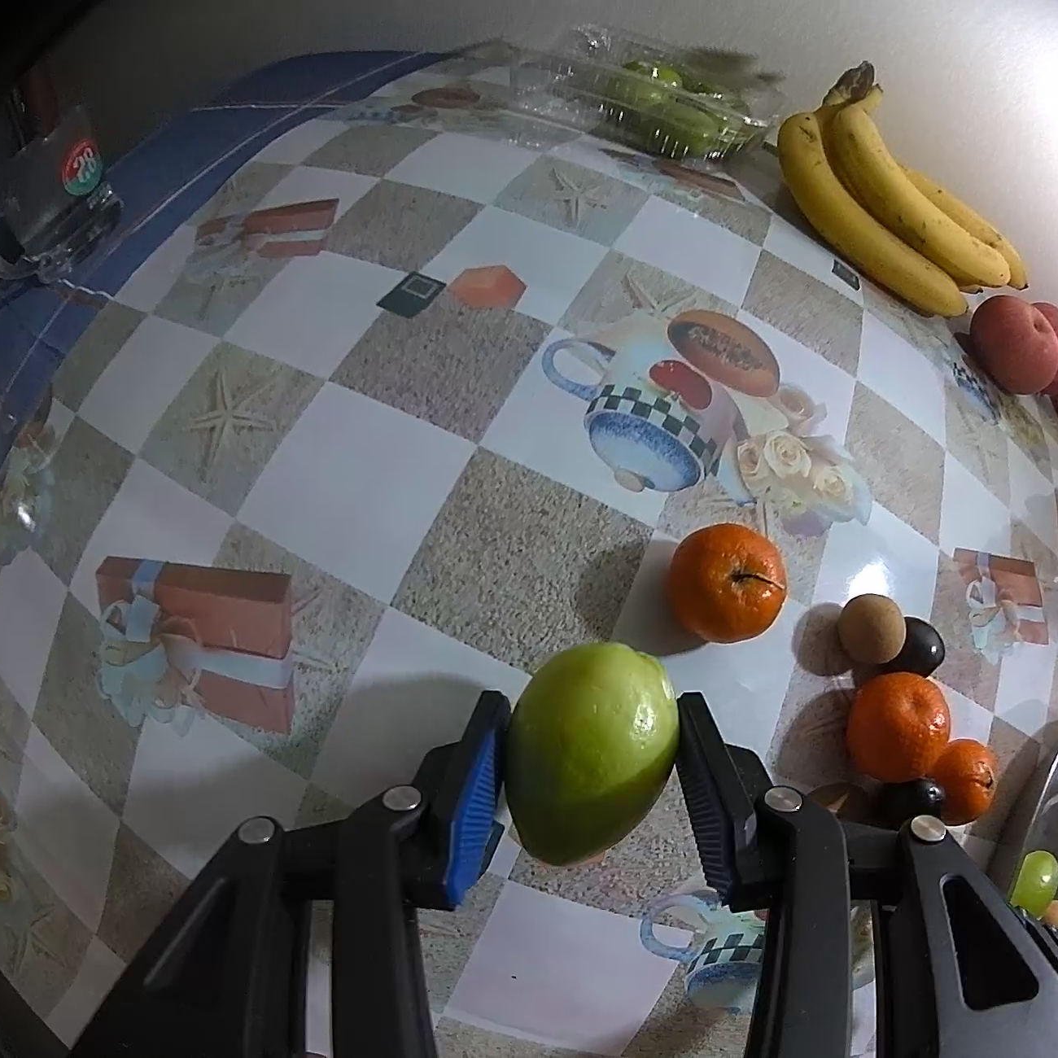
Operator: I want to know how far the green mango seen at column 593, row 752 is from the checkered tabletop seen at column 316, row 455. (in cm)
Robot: 13.4
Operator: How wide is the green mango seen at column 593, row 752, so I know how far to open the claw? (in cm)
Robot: 3.7
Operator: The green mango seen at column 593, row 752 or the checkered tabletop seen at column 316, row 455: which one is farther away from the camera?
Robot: checkered tabletop
